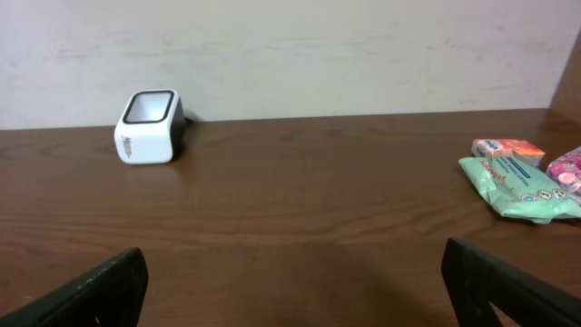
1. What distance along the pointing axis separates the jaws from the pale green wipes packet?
8.1 inches.
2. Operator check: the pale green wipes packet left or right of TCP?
Right.
